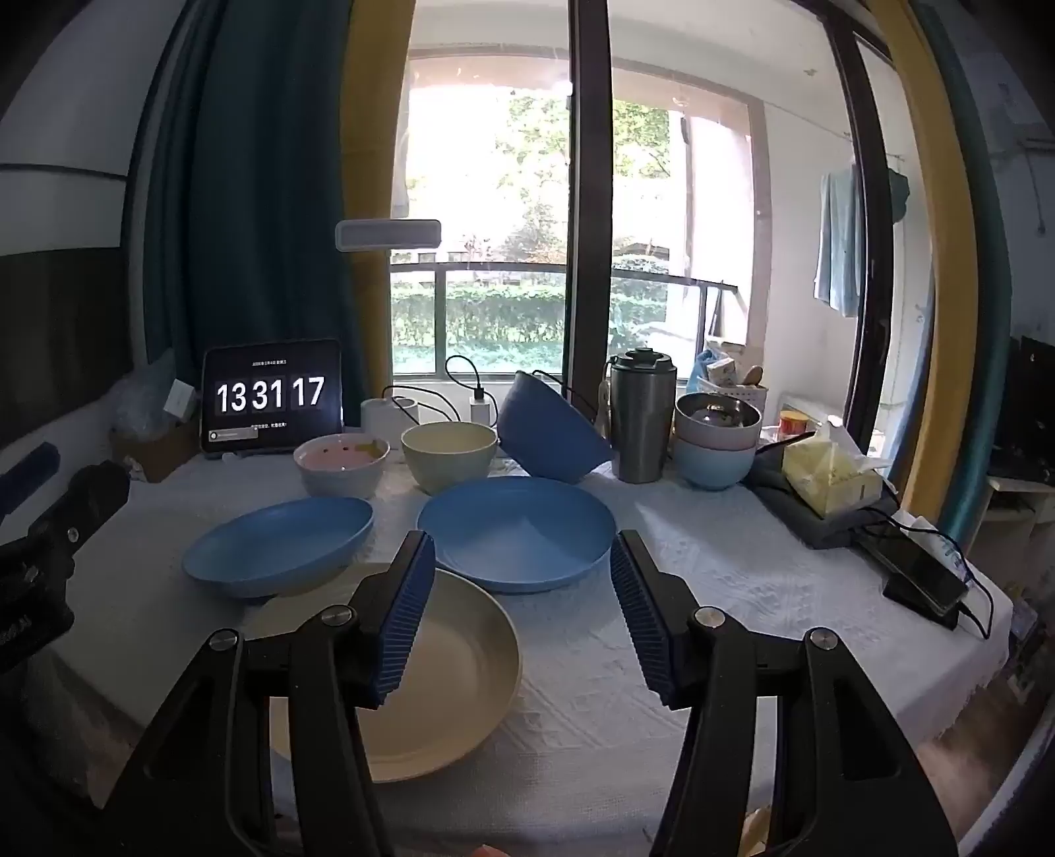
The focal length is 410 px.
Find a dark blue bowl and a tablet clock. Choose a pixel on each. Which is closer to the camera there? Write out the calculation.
Dark blue bowl: at (544, 432), depth ≈ 45.3 cm
Tablet clock: at (269, 397), depth ≈ 54.8 cm
Compare the depths: 45.3 < 54.8
Closer to the camera: dark blue bowl
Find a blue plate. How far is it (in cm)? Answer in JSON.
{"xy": [511, 534], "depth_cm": 40.2}
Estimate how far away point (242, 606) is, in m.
0.26
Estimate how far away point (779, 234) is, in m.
1.85
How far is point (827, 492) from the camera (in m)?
0.35
